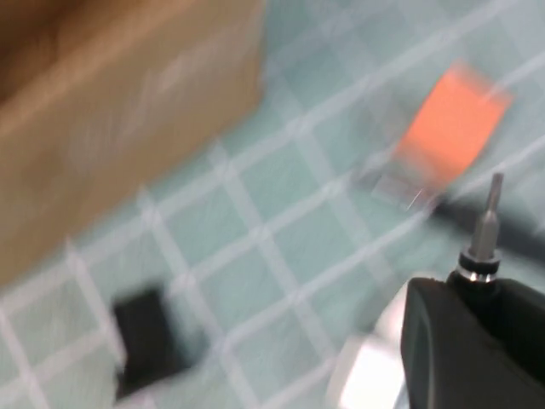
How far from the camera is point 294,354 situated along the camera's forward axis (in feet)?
0.910

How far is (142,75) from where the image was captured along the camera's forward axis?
191 mm

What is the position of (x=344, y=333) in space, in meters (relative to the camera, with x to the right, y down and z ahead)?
(0.040, 0.063, 0.279)

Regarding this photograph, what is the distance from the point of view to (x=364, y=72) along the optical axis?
0.293 metres

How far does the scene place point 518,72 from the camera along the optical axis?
0.949 ft

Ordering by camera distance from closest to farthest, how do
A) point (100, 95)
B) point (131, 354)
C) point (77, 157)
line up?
point (100, 95) → point (77, 157) → point (131, 354)

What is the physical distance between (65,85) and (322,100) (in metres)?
0.160

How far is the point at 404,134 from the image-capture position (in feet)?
0.882

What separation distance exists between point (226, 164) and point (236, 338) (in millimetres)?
96

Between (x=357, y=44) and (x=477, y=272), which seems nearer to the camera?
(x=477, y=272)

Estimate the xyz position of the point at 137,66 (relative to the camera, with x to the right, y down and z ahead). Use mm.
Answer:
(-47, -53, 184)

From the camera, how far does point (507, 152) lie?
287mm

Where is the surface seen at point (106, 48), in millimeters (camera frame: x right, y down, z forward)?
(-51, -53, 164)

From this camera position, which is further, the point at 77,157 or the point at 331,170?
the point at 331,170

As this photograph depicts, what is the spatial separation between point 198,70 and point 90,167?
0.211 ft

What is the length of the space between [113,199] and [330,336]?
138 millimetres

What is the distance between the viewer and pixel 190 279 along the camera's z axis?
0.926 feet

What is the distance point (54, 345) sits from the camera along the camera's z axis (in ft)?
0.914

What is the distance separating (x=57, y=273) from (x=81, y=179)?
7.7 cm

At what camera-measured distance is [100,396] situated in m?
0.275

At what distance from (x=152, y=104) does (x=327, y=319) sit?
0.476 feet

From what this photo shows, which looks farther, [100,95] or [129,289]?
[129,289]

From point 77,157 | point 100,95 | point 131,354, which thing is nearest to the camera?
point 100,95
